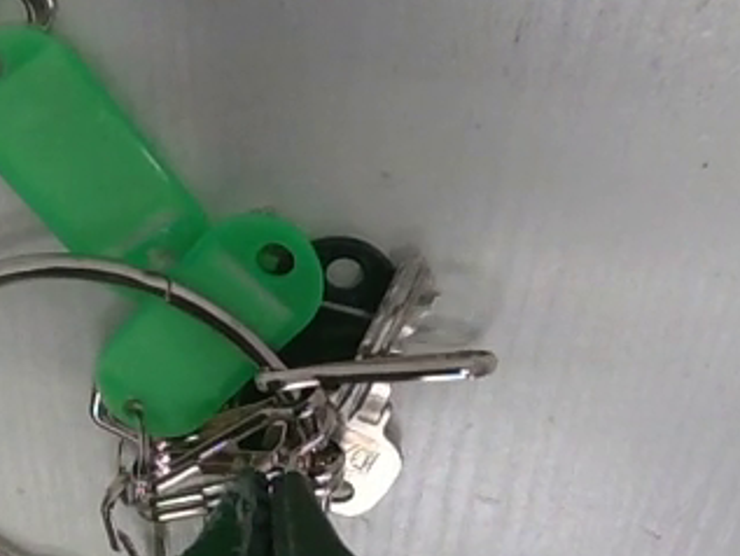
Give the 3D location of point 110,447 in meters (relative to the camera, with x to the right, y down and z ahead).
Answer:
(-0.050, 0.032, 0.168)

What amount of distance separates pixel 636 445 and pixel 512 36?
76 mm

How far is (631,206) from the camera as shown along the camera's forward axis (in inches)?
5.74

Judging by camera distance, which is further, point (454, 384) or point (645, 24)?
point (454, 384)

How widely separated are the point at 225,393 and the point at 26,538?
0.206 ft

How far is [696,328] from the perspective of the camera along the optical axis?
15.5 centimetres

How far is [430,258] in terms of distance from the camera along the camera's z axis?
15.0cm

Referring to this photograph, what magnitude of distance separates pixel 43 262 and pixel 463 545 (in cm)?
9.6

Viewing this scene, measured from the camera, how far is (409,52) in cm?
13.6

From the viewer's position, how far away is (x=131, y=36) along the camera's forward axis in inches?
5.31

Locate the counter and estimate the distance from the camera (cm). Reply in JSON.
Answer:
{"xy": [699, 171], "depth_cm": 14.3}

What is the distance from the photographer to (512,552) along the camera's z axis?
0.583 feet

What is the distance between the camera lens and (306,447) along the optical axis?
0.511 feet

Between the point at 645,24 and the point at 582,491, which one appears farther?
the point at 582,491

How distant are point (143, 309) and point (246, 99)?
1.53 inches

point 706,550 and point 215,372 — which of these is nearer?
point 215,372

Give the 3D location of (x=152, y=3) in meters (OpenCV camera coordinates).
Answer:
(-0.031, -0.039, 0.133)

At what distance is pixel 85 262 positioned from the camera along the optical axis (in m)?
0.144
